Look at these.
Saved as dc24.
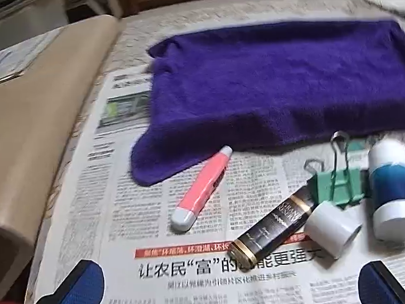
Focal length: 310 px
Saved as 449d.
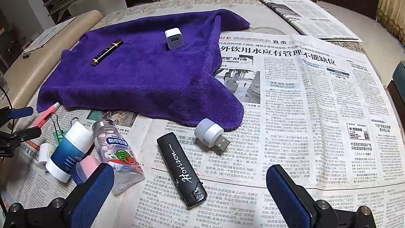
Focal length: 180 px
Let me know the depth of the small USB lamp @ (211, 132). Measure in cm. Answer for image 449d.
Around 16.6 cm

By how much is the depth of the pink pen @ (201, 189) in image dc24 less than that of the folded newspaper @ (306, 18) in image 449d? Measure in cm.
7.8 cm

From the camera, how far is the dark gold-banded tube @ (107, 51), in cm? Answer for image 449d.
Around 32.5 cm

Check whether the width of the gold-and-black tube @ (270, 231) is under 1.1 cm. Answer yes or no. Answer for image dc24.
No

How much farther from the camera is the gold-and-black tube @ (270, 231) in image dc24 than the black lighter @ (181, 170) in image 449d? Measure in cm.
5.1 cm

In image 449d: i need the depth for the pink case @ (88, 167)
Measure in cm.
Around 16.8 cm

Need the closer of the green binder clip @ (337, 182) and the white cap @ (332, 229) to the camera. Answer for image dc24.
The white cap

